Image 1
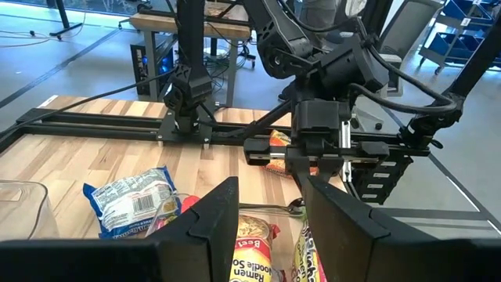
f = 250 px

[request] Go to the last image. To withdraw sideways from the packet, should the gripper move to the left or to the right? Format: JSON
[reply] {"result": "right"}
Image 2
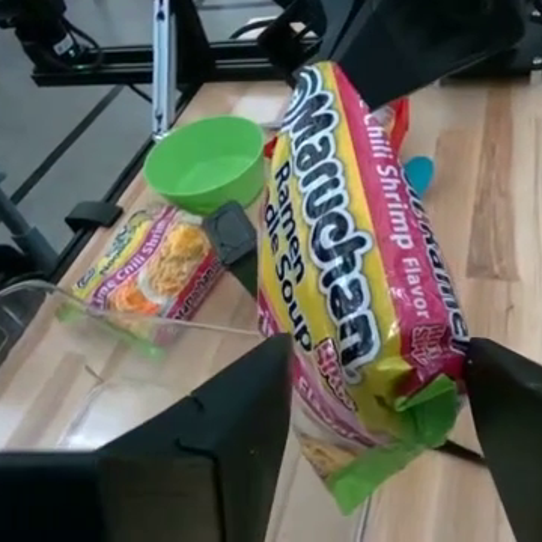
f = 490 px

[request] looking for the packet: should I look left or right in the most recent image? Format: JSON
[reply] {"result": "right"}
